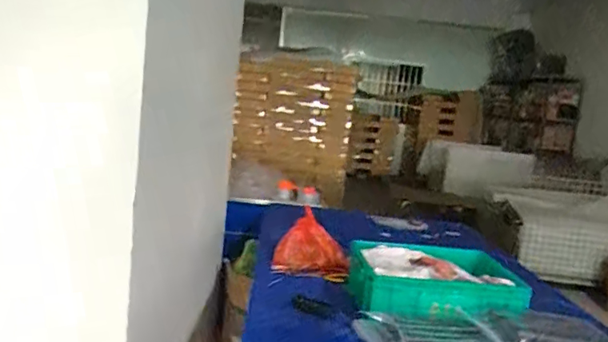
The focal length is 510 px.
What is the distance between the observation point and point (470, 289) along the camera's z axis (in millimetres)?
1205

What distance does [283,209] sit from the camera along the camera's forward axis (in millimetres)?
2265

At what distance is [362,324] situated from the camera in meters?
1.152

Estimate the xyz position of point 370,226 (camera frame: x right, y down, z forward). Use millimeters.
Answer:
(304, 256, 2331)

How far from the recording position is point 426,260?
4.559 feet

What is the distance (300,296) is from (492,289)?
18.70 inches

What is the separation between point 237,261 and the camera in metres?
1.943

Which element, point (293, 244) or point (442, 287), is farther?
point (293, 244)

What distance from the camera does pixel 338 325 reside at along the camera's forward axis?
1.159 metres

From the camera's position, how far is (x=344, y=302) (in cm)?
129.7

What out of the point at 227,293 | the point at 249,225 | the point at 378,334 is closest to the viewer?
the point at 378,334

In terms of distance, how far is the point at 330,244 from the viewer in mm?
1570

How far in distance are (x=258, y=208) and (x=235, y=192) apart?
17.1 cm

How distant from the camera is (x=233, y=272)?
1.952m

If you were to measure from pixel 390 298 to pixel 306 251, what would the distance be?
0.414 meters

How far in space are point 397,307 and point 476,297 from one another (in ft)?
0.635

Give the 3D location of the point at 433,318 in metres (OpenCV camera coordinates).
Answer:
(0.298, 0.340, 1.164)

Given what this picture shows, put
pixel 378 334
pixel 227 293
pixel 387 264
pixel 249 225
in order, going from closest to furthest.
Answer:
pixel 378 334, pixel 387 264, pixel 227 293, pixel 249 225

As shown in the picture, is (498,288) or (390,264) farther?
(390,264)

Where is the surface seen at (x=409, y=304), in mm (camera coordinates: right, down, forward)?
(244, 309, 1174)

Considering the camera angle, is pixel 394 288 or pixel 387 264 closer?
pixel 394 288

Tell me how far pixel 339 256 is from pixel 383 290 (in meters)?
0.382

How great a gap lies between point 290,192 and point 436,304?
1.197 m
